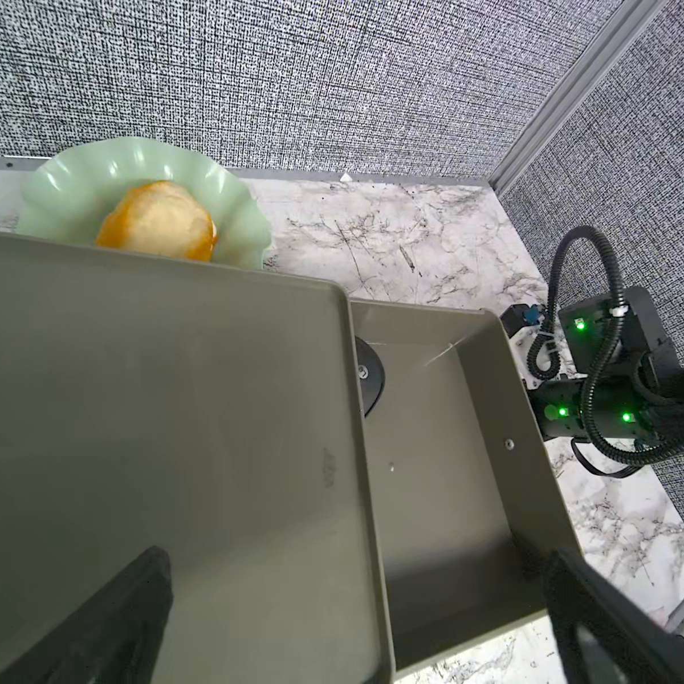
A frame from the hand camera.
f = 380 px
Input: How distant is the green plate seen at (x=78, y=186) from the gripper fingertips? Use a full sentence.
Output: The distance from the fingertips to the green plate is 44 centimetres.
